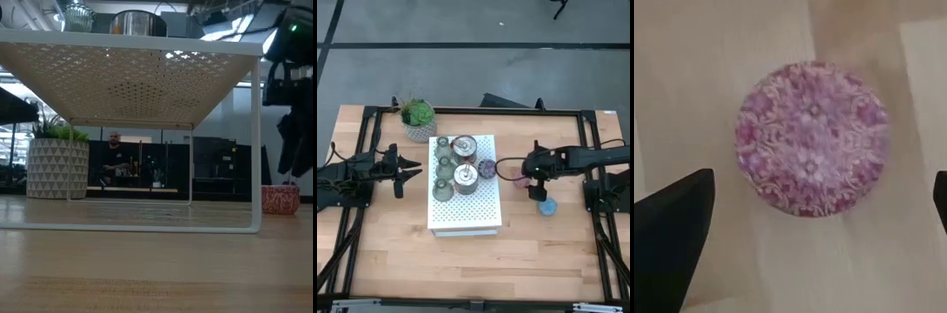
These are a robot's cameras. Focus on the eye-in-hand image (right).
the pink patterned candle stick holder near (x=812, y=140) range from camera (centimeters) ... 13.2
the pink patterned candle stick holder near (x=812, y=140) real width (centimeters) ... 6.2
